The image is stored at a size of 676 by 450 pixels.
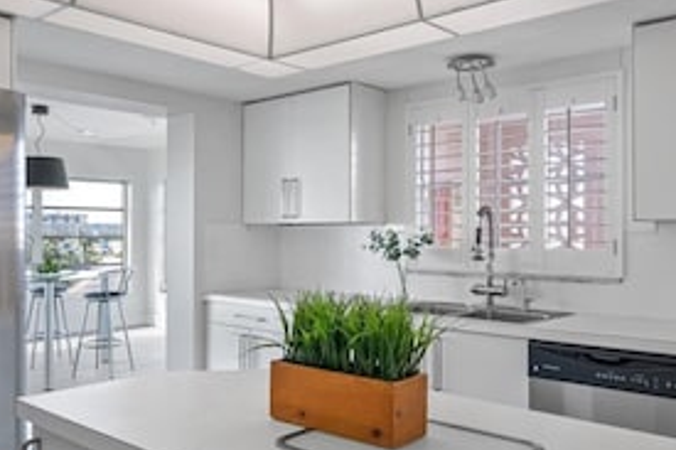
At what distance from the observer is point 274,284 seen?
486 cm

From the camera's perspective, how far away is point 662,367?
8.27 ft

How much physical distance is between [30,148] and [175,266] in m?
5.30

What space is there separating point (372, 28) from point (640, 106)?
1185mm

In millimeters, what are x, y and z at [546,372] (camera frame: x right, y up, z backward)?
(859, -605, -2819)

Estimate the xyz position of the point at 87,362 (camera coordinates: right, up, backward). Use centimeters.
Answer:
(-271, -149, -747)

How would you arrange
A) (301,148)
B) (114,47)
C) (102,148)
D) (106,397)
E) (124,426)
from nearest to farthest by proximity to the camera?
1. (124,426)
2. (106,397)
3. (114,47)
4. (301,148)
5. (102,148)

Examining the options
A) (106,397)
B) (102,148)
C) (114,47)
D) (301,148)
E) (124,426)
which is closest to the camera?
(124,426)

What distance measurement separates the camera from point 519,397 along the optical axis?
2.90 m

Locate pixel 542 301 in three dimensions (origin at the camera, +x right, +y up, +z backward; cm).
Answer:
(106, -40, -357)

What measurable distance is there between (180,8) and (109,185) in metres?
6.89

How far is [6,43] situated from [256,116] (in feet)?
6.60

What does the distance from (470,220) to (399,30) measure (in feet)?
4.33

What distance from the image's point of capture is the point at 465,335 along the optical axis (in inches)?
122

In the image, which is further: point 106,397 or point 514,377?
point 514,377

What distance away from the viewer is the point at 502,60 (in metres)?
3.50

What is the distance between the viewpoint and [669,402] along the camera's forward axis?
2.50m

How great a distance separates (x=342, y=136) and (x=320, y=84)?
0.35 m

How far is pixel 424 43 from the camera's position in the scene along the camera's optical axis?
10.0ft

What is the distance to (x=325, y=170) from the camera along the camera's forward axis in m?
4.06

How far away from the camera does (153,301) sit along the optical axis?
32.0ft

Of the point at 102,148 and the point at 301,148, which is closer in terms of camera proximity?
the point at 301,148
